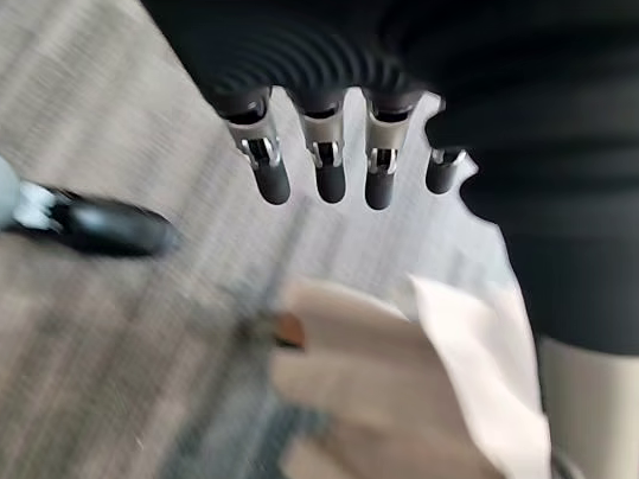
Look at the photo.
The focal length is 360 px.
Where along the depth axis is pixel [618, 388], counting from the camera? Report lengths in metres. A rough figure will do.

Approx. 0.06 m.

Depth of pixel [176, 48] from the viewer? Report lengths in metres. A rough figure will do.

Approx. 0.08 m.

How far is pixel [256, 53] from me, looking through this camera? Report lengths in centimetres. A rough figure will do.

Approx. 8 cm.

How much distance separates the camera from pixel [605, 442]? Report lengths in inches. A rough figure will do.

Approx. 2 in.

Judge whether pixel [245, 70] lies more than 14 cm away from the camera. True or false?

False.

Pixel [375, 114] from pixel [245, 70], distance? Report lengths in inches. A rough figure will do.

Approx. 2 in.

